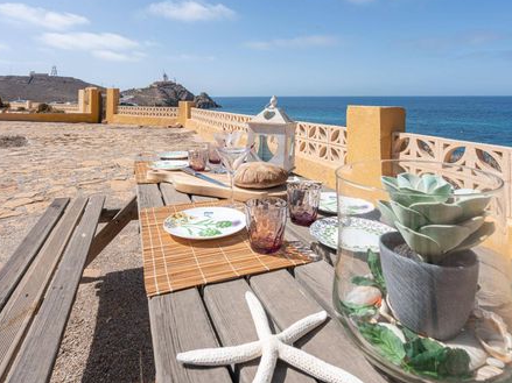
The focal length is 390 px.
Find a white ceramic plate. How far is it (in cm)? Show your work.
Position in the image: (205, 222)
Opposite edges: (163, 226), (244, 220)
Size in the image = sqrt((244 - 163)^2 + (226 - 220)^2) = 81 px
True size ≈ 22.4 cm
Depth = focal length * true size / size in the image = 390 * 22.4 / 81 = 107.9 cm
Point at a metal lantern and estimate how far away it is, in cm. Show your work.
Position in the image: (273, 136)
Opposite edges: (269, 99), (285, 169)
Size in the image = sqrt((285 - 269)^2 + (169 - 99)^2) = 72 px
True size ≈ 29.9 cm
Depth = focal length * true size / size in the image = 390 * 29.9 / 72 = 162.0 cm
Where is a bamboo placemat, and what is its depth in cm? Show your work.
Position in the image: (201, 255)
Opposite edges: (142, 250), (308, 262)
Size in the image = sqrt((308 - 142)^2 + (262 - 250)^2) = 166 px
True size ≈ 38.4 cm
Depth = focal length * true size / size in the image = 390 * 38.4 / 166 = 90.2 cm
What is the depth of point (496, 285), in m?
0.601
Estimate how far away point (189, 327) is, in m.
0.690
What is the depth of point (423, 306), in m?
0.589
